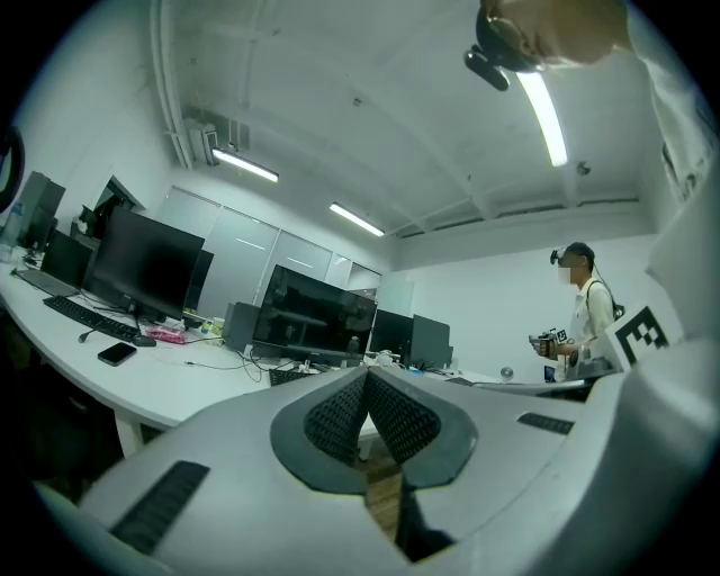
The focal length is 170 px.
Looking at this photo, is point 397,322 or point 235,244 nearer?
point 397,322

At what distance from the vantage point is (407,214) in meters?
3.525

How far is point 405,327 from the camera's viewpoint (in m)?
1.556

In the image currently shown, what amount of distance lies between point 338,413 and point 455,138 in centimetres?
288.2

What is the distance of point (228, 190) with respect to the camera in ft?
8.058

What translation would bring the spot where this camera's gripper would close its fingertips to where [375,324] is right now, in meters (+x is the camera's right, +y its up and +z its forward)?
(0.090, -0.268, 1.272)

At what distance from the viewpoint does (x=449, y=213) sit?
3.290m

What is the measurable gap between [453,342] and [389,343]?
1850 mm

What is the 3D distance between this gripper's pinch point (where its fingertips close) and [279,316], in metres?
0.708

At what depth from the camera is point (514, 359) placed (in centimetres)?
180.0

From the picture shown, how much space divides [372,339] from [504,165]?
2.967 m

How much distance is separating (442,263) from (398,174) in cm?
196.7

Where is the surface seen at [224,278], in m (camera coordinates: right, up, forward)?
(-2.399, 0.128, 2.459)

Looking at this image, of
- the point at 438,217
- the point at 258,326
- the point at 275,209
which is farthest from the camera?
the point at 438,217

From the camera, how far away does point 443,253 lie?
345.6cm

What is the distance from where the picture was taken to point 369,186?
9.995 ft

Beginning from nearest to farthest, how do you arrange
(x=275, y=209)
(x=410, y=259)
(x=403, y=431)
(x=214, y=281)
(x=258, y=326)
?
(x=403, y=431) < (x=258, y=326) < (x=214, y=281) < (x=275, y=209) < (x=410, y=259)

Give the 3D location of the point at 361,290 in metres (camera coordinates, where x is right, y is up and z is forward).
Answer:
(-0.041, -0.123, 4.161)

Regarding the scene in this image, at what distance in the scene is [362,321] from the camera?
96.3 cm

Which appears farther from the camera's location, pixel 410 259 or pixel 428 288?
pixel 410 259

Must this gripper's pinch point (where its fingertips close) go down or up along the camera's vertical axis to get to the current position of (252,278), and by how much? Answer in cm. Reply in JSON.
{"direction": "up", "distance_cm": 18.7}

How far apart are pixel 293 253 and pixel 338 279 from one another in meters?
1.100

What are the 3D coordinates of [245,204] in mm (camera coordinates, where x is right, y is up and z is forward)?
(-2217, 1544, 2652)

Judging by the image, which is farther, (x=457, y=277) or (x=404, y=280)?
(x=404, y=280)

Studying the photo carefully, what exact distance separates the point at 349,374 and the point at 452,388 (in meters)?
0.059

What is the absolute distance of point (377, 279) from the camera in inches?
174.05

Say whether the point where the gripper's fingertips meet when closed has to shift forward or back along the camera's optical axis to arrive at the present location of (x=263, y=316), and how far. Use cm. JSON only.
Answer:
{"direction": "forward", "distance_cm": 55.4}
